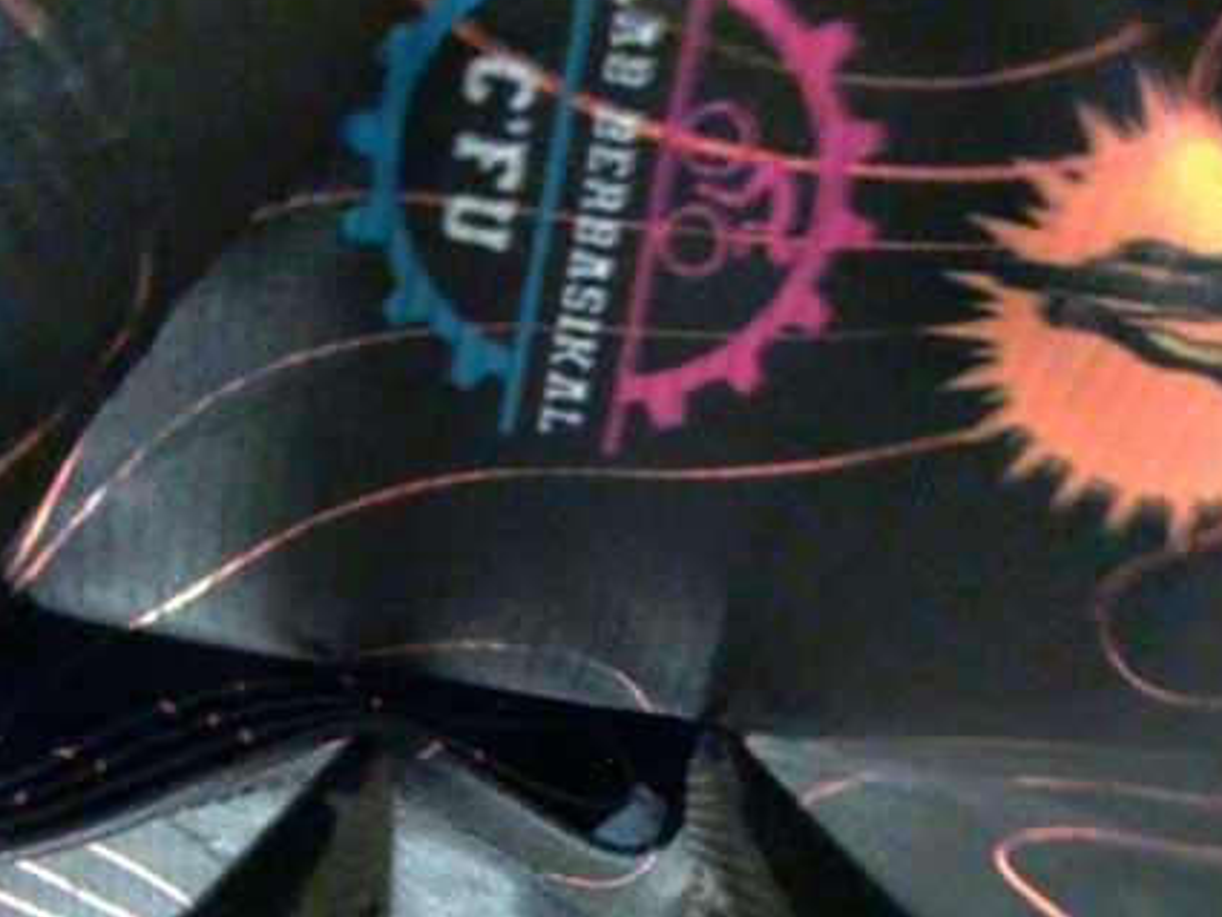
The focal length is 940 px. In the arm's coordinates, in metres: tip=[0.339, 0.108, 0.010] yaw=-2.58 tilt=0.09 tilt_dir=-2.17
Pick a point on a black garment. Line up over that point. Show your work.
Black garment: pixel (412, 544)
Where the gripper would land: (529, 775)
Error right in the picture ≈ -0.011 m
Error up in the picture ≈ 0.024 m
Picture right, in the arm's axes = (cos(yaw), sin(yaw)) = (cos(-2.58), sin(-2.58)) = (-0.846, -0.533)
Picture up, in the arm's axes = (-sin(yaw), cos(yaw)) = (0.533, -0.846)
Move = error right · picture right + error up · picture up = -0.011 · (-0.846, -0.533) + 0.024 · (0.533, -0.846) = (0.022, -0.014) m
Target = tip + move = (0.339, 0.108) + (0.022, -0.014) = (0.361, 0.094) m
Length of the move = √(0.022² + (-0.014)²) = 0.026 m
Lined up to begin with (within 0.02 m)? 0.026 ≥ 0.02, so no
